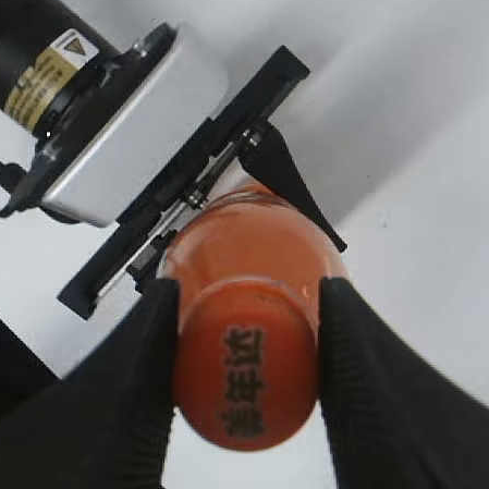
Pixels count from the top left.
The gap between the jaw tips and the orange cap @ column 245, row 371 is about 18 millimeters.
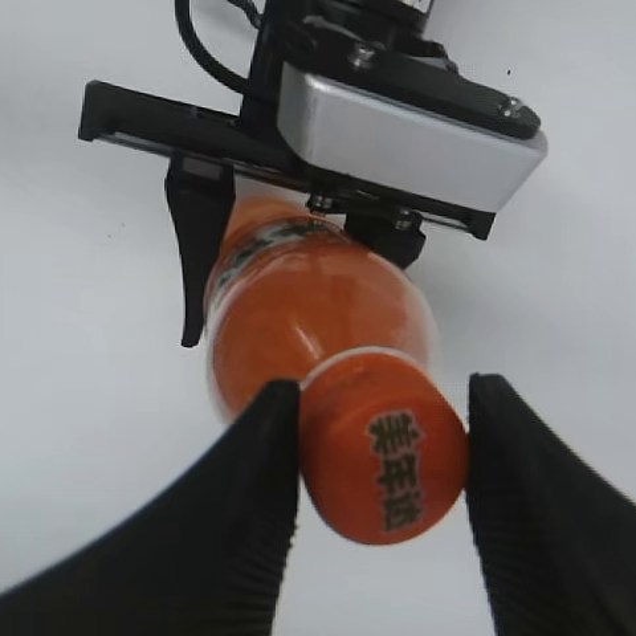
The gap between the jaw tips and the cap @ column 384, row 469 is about 10 millimeters.
